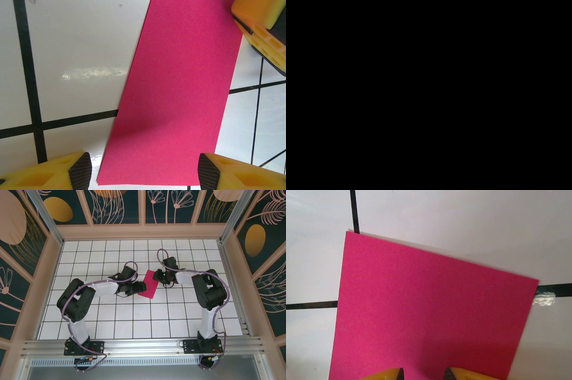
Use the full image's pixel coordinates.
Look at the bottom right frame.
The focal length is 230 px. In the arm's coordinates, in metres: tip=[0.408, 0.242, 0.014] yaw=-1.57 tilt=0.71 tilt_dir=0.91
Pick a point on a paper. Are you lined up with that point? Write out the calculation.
Paper: pixel (427, 309)
Where the gripper would land if lowered vertically: (433, 374)
Offset right in the image: about -0.002 m
Offset up in the image: about 0.028 m
Image right, in the arm's axes = (cos(yaw), sin(yaw)) = (cos(-1.57), sin(-1.57)) = (0.001, -1.000)
Image up, in the arm's axes = (-sin(yaw), cos(yaw)) = (1.000, 0.001)
Move = offset right * image right + offset up * image up = -0.002 * (0.001, -1.000) + 0.028 * (1.000, 0.001) = (0.028, 0.002) m
Target = tip + move = (0.408, 0.242) + (0.028, 0.002) = (0.436, 0.244) m
Length of the move = sqrt(0.028^2 + 0.002^2) = 0.028 m
Lined up (within 0.02 m)? 0.028 >= 0.02, so no
